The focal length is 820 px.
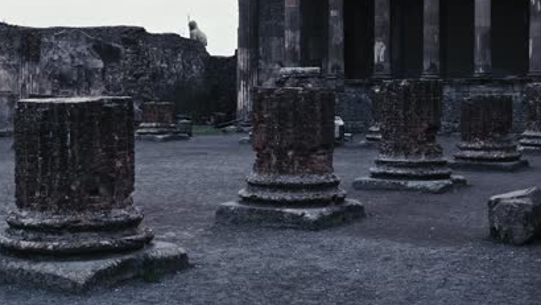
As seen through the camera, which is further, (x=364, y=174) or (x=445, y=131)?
(x=445, y=131)

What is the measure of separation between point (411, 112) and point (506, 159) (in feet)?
8.74

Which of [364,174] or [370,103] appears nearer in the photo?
[364,174]

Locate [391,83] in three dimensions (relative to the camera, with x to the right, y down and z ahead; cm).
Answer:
(147, -83, 986)

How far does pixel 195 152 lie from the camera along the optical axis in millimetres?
15128

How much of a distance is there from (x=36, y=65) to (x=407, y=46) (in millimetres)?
11404

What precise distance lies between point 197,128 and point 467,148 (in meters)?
13.8

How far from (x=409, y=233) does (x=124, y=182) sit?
94.6 inches

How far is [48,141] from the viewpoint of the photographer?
16.5 feet

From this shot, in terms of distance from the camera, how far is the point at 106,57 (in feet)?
77.4

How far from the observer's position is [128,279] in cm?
485

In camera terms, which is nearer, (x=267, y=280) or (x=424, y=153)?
(x=267, y=280)

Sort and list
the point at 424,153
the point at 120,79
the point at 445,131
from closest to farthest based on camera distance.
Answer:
the point at 424,153, the point at 445,131, the point at 120,79

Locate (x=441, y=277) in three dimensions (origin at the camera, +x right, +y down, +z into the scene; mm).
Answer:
(1007, 736, 4853)

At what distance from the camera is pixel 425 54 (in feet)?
69.4

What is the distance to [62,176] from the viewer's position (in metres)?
5.05

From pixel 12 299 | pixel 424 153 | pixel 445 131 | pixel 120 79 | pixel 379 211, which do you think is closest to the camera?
pixel 12 299

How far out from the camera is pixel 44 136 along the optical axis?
5038mm

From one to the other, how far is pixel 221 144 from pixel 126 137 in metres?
12.2

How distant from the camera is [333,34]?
22.5 meters

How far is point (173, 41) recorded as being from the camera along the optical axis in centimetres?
2599

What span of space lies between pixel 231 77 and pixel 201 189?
741 inches

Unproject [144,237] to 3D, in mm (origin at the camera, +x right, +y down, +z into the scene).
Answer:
(-787, 525, 5156)
